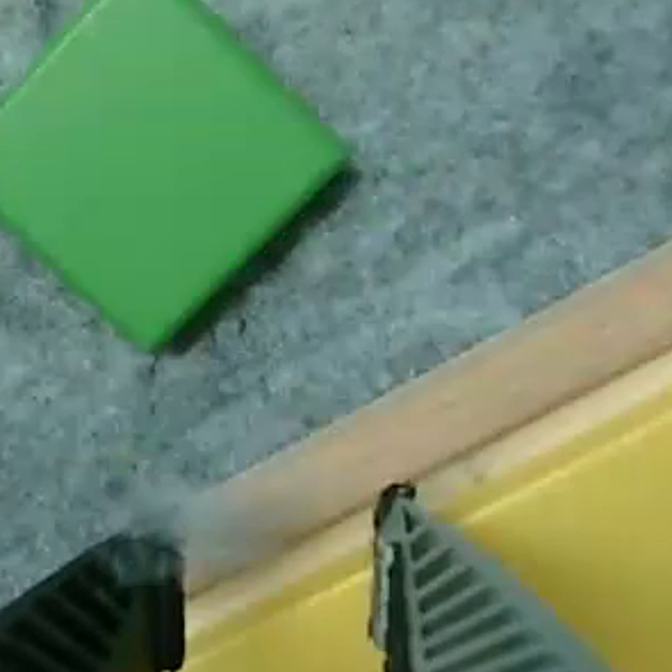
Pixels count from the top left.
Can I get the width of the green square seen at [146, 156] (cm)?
3.3 centimetres

